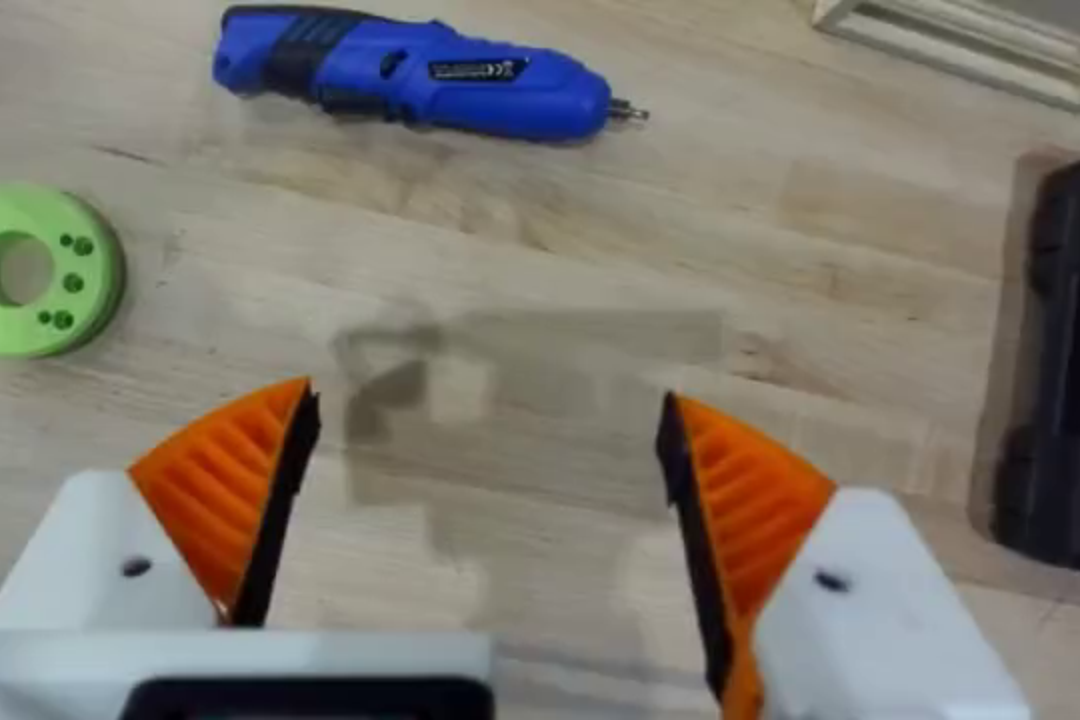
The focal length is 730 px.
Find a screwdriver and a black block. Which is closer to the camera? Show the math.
Screwdriver: pixel (417, 75), depth: about 37.3 cm
Black block: pixel (1057, 381), depth: about 41.6 cm
Depths: 37.3 < 41.6
Closer to the camera: screwdriver
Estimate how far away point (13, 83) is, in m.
0.388
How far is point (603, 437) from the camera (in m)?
0.422
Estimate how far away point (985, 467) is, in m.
0.449
